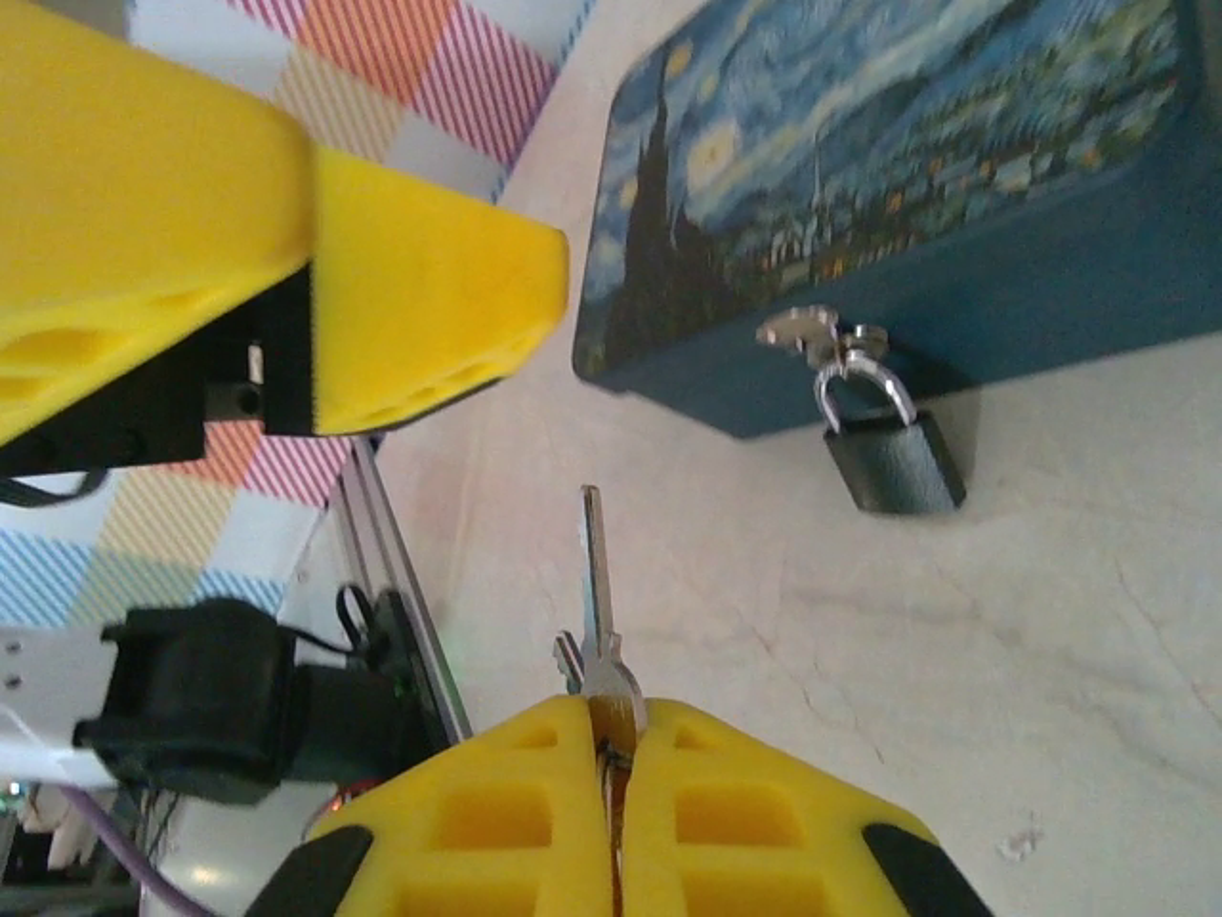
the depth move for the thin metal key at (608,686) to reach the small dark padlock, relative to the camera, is farther
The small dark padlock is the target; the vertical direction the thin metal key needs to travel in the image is up.
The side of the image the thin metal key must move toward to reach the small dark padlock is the right.
